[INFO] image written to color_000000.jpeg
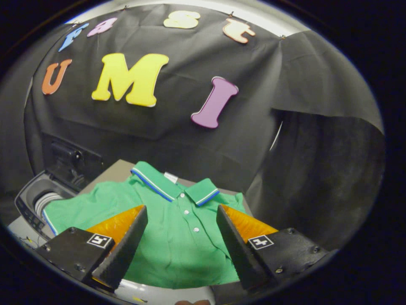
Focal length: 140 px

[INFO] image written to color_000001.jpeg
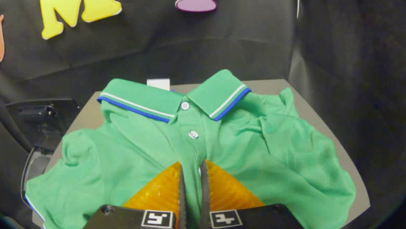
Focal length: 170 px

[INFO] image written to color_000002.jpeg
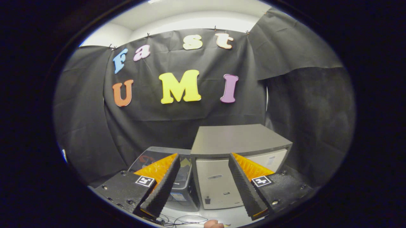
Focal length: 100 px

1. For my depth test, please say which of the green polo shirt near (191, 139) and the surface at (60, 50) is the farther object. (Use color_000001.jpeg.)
The surface at (60, 50)
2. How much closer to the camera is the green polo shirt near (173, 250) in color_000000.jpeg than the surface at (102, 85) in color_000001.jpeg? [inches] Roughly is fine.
17 inches
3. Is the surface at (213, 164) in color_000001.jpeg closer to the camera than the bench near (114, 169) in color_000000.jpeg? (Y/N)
Y
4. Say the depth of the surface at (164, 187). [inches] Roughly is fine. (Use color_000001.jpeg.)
4 inches
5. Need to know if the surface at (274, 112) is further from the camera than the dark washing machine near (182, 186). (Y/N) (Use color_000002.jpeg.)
Y
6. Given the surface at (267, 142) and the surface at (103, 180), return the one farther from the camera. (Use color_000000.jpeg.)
The surface at (267, 142)
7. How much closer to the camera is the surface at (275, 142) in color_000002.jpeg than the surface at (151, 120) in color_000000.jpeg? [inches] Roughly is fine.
11 inches
